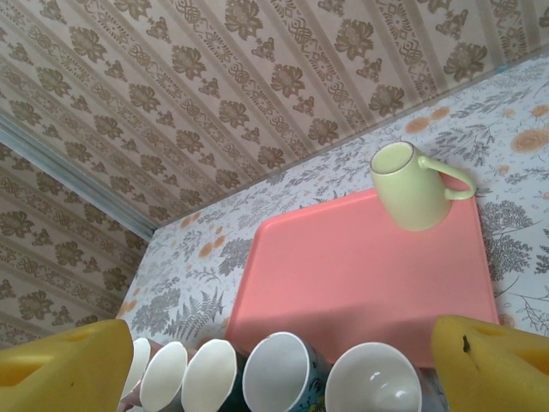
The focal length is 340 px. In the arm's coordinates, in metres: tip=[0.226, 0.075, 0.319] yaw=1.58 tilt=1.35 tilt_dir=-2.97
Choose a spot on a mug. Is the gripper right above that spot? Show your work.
Mug: pixel (414, 195)
Going straight down, the gripper lands: below the picture
Error right in the picture ≈ 0.036 m
Error up in the picture ≈ 0.265 m
Picture right, in the arm's axes = (cos(yaw), sin(yaw)) = (cos(1.58), sin(1.58)) = (-0.009, 1.000)
Picture up, in the arm's axes = (-sin(yaw), cos(yaw)) = (-1.000, -0.009)
Move = error right × picture right + error up × picture up = 0.036 × (-0.009, 1.000) + 0.265 × (-1.000, -0.009) = (-0.265, 0.034) m
Target = tip + move = (0.226, 0.075) + (-0.265, 0.034) = (-0.039, 0.109) m
Distance to move = √((-0.265)² + 0.034²) = 0.267 m
Lined up (within 0.02 m)? 0.267 ≥ 0.02, so no
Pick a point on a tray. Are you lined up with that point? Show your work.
Tray: pixel (334, 276)
Going straight down, the gripper lands: below the picture
Error right in the picture ≈ -0.115 m
Error up in the picture ≈ 0.254 m
Picture right, in the arm's axes = (cos(yaw), sin(yaw)) = (cos(1.58), sin(1.58)) = (-0.009, 1.000)
Picture up, in the arm's axes = (-sin(yaw), cos(yaw)) = (-1.000, -0.009)
Move = error right × picture right + error up × picture up = -0.115 × (-0.009, 1.000) + 0.254 × (-1.000, -0.009) = (-0.253, -0.117) m
Target = tip + move = (0.226, 0.075) + (-0.253, -0.117) = (-0.027, -0.042) m
Distance to move = √((-0.253)² + (-0.117)²) = 0.279 m
Lined up (within 0.02 m)? 0.279 ≥ 0.02, so no
